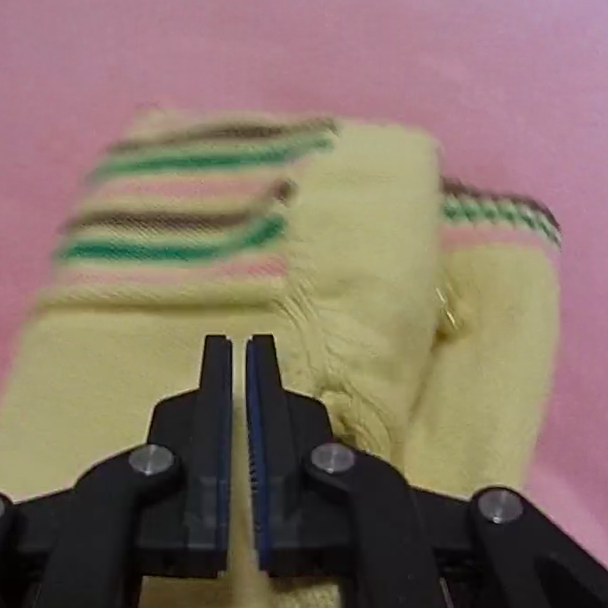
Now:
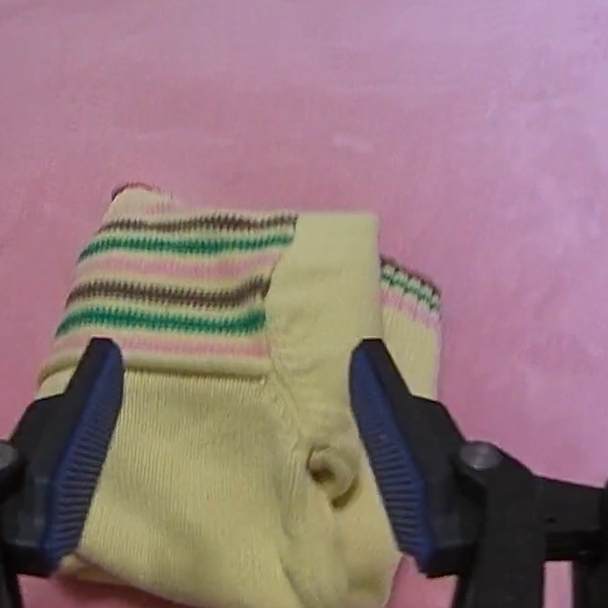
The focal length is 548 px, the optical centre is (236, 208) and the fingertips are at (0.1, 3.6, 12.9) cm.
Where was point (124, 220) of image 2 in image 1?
[129, 142]
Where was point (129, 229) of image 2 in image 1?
[133, 151]
